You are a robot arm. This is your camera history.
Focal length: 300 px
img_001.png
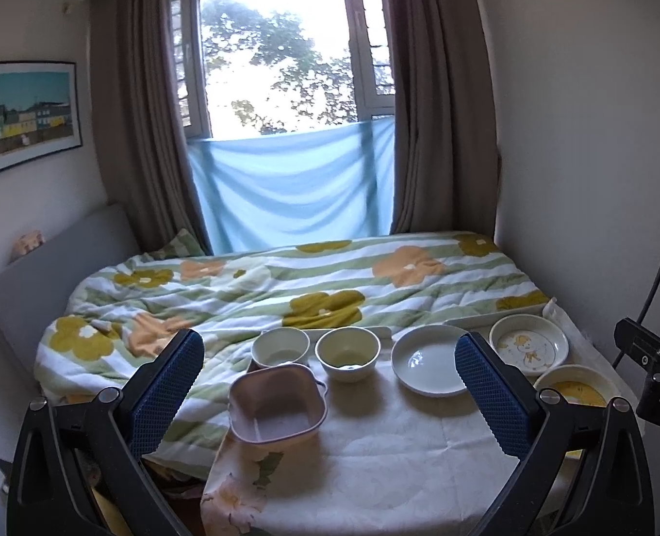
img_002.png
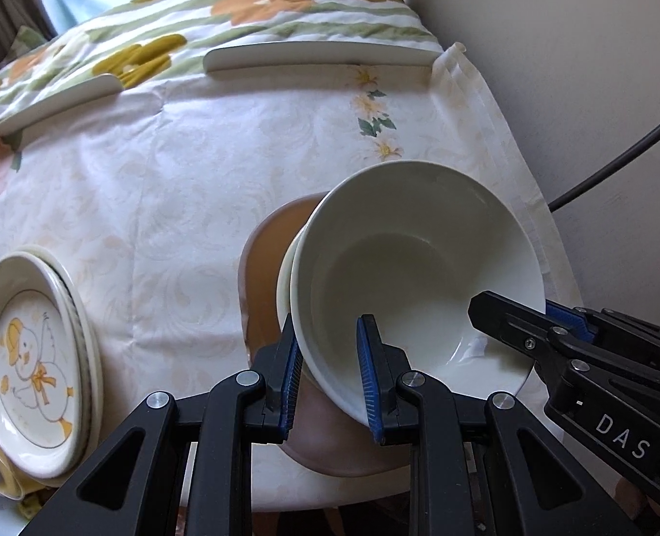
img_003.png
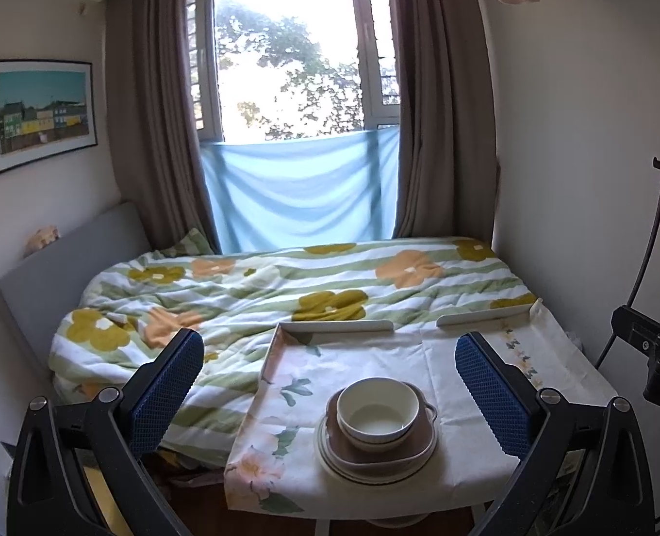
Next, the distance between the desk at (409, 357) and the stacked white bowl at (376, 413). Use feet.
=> 0.7
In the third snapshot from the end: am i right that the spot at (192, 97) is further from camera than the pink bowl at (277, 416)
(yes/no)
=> Yes
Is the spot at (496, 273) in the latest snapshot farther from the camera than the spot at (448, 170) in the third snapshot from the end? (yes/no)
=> No
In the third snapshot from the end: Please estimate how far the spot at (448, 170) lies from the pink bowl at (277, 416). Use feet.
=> 4.5
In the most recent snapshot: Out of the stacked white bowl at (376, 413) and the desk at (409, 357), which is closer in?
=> stacked white bowl
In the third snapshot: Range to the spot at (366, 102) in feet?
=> 4.9
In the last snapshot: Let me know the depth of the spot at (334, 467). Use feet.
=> 1.1
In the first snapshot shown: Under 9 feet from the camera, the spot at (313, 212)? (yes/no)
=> Yes
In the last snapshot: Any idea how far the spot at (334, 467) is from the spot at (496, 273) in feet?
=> 3.6
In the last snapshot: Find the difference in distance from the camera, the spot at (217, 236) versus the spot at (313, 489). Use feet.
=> 4.7
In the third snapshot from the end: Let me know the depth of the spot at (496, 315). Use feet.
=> 1.9
